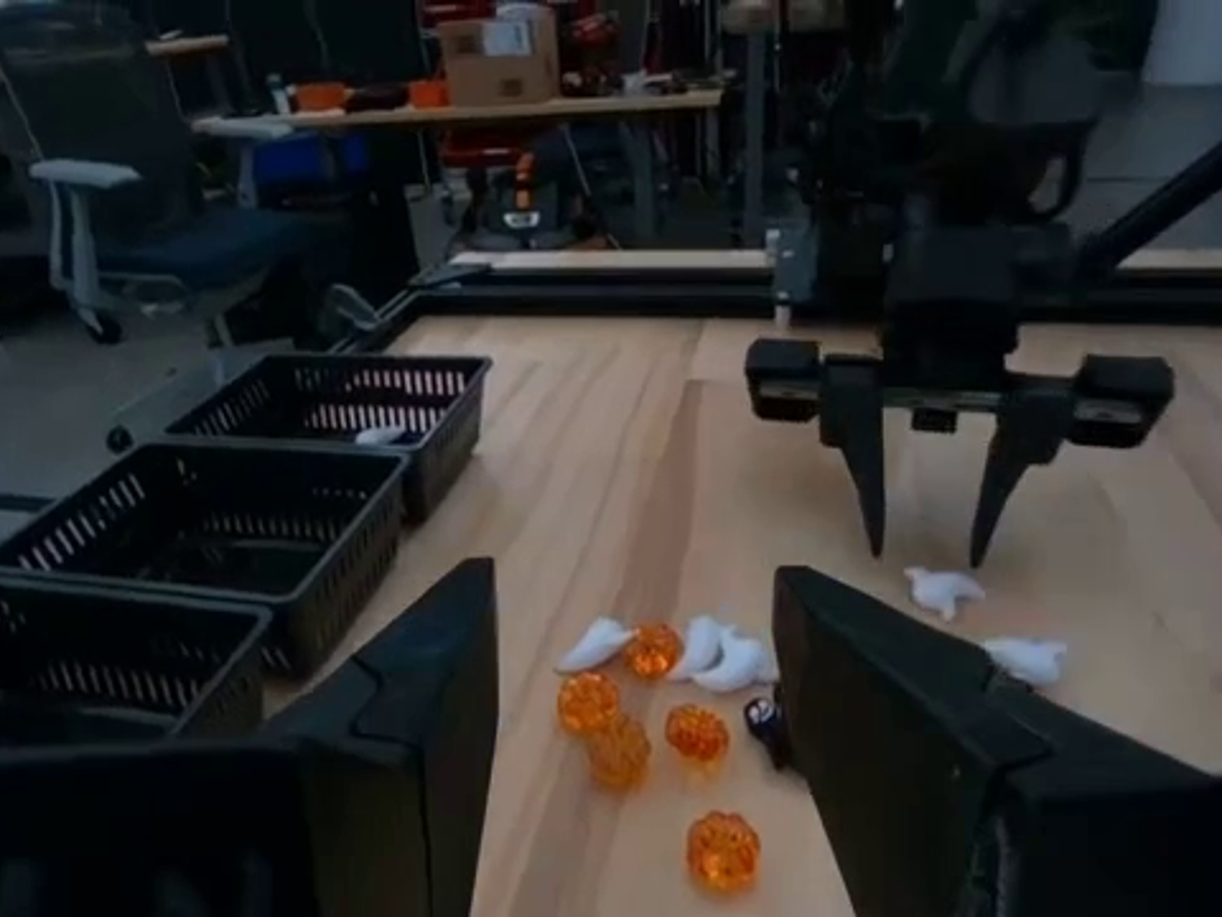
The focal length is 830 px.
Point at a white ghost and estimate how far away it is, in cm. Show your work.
Location: (940, 587)
Opposite edges: (913, 592), (978, 599)
Size in the image = √((978 - 913)² + (599 - 592)²) = 65 px
Real size ≈ 2.7 cm
Distance from the camera = focal length · real size / size in the image = 830 · 2.7 / 65 = 34.5 cm
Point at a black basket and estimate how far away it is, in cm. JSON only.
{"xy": [210, 520], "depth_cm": 43.4}
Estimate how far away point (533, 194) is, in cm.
239.0
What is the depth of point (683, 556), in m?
0.388
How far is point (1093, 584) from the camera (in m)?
0.348
